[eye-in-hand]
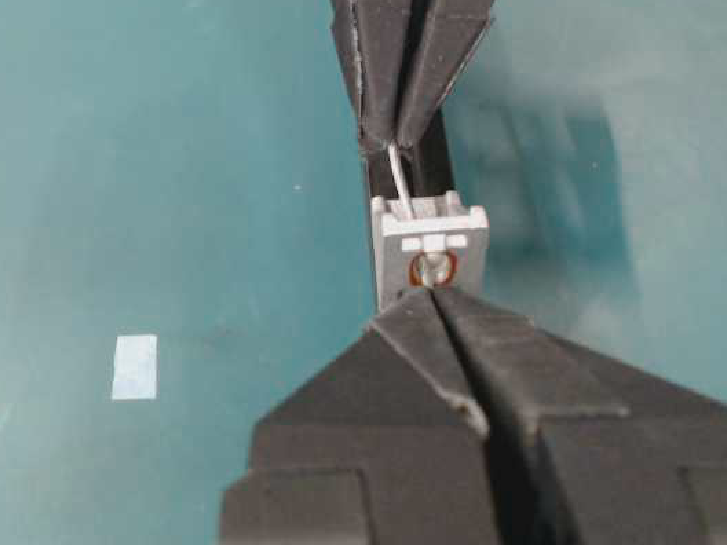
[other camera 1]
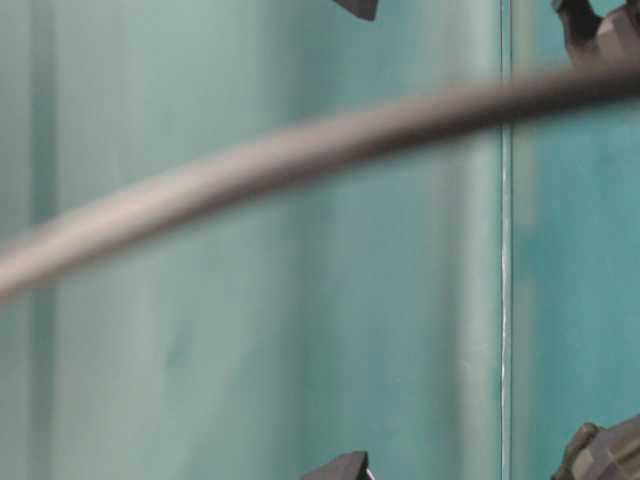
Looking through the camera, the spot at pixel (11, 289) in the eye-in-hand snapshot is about 232 millimetres away.
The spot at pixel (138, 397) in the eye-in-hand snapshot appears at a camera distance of 213 millimetres.
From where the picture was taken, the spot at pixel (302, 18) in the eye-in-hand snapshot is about 288 millimetres away.
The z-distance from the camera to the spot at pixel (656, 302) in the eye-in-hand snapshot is 226 millimetres.
